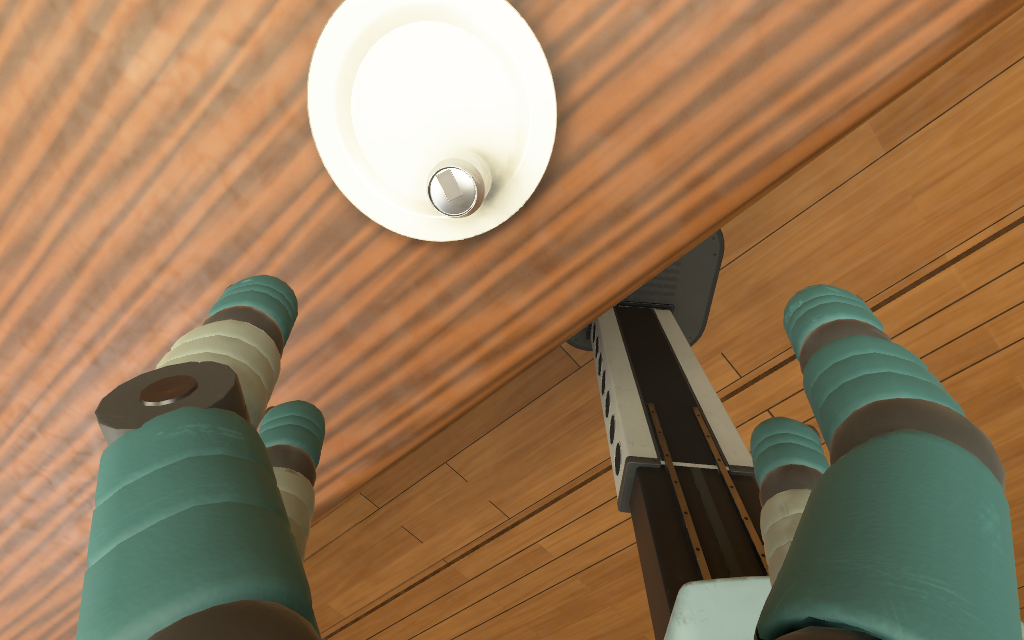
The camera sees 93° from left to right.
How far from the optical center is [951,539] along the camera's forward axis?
48mm

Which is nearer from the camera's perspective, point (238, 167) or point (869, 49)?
point (869, 49)

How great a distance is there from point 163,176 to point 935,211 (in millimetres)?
1873

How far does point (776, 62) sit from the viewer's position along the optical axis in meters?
0.436

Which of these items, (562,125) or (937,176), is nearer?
(562,125)

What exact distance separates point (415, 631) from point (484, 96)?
8.872ft

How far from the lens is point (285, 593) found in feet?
0.158

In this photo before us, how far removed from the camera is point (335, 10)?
42.7 cm

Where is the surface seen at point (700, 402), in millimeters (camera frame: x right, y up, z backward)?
(364, -159, -944)

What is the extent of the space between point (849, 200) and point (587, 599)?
6.395ft

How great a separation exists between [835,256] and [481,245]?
1442 millimetres

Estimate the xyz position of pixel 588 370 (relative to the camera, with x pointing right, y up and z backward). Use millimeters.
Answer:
(274, -181, -1752)

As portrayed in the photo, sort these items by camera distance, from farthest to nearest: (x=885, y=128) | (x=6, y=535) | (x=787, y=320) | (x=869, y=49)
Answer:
1. (x=885, y=128)
2. (x=6, y=535)
3. (x=869, y=49)
4. (x=787, y=320)

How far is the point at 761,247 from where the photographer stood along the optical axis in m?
1.525

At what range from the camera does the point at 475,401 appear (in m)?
0.622

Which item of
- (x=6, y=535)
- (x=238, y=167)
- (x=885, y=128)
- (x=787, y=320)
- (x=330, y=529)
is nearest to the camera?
(x=787, y=320)

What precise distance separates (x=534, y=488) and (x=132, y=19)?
187.9 cm

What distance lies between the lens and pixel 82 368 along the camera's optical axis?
0.633 metres

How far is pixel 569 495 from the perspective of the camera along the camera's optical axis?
2006mm

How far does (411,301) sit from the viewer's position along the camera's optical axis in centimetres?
56.0

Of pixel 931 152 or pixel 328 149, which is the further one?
pixel 931 152

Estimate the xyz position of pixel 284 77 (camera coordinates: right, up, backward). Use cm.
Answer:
(-21.8, 23.3, -47.0)

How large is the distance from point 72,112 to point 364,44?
31.9 cm
